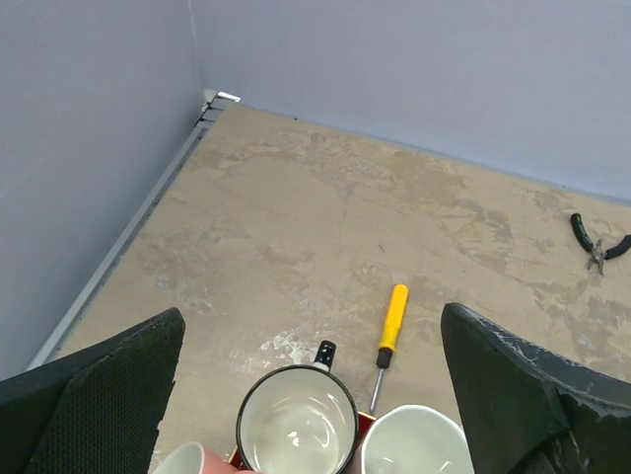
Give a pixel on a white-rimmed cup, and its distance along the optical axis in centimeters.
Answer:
<414, 441>, 31.2 cm
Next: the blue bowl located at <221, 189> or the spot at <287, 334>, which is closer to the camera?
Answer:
Not in view.
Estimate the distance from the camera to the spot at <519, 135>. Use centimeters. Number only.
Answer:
58.5
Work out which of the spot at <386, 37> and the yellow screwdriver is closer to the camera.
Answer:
yellow screwdriver
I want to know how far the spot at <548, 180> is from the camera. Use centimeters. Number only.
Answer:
61.6
